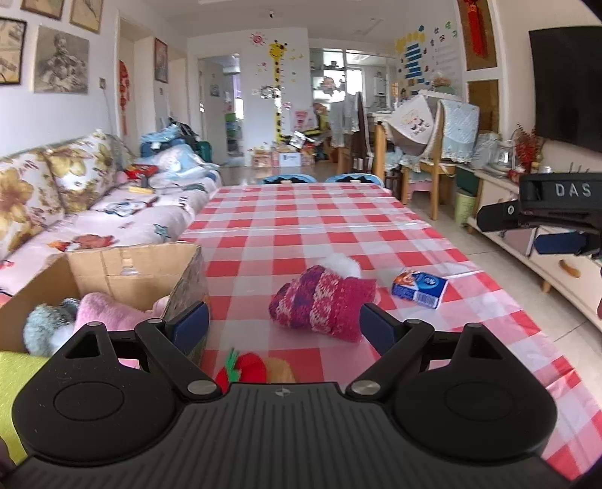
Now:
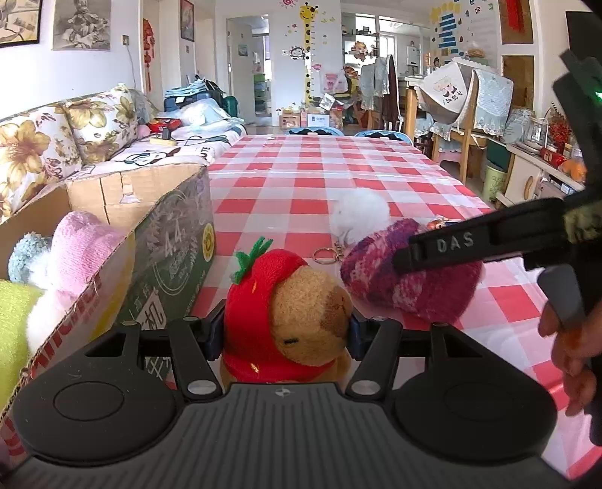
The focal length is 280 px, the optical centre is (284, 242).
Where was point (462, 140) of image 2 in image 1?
[431, 170]
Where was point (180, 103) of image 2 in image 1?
[156, 149]
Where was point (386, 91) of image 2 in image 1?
[356, 129]
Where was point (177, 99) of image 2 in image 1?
[153, 144]
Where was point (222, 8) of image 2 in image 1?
[194, 48]
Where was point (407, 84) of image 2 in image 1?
[375, 119]
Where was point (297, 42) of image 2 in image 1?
[266, 81]
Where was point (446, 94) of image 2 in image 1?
[413, 127]
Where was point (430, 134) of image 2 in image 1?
[399, 166]
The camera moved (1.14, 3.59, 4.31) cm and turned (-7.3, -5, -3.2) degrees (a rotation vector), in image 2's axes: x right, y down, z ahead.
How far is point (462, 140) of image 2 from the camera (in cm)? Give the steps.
Match in image 1: (431, 170)
Lens distortion: too large to triangulate
Depth ~ 147.9 cm
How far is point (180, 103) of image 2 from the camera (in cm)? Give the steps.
Match in image 1: (156, 149)
Lens distortion: too large to triangulate
Depth ~ 156.9 cm
